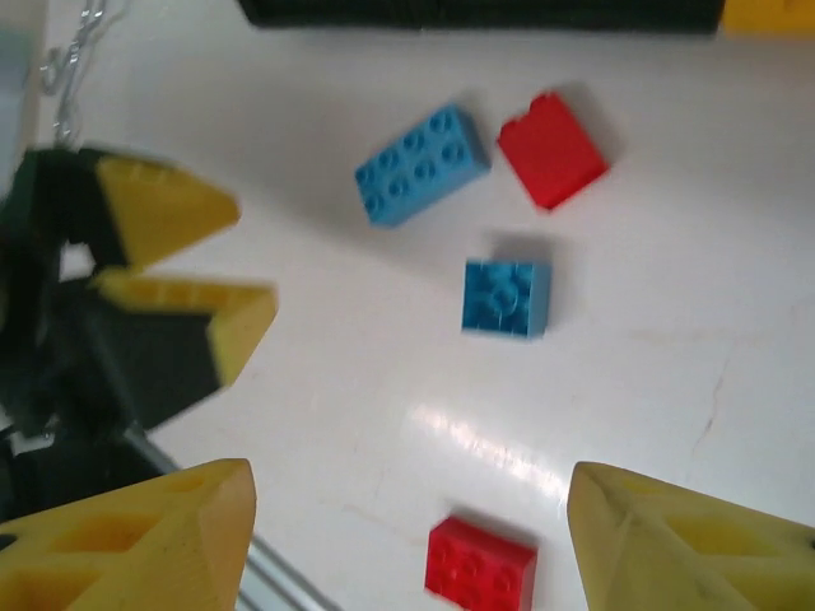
Operator: Scanning the photo from top to bottom, which of the red lego @ column 481, row 572 or the small blue brick @ column 439, row 155 would you reach first?
1) the small blue brick
2) the red lego
Robot: 1
Operator: Ranking the objects by how close they appear to the image's bottom edge, closest first, does the small blue brick @ column 439, row 155 rank above the red lego @ column 481, row 572?
1) no
2) yes
Robot: 1
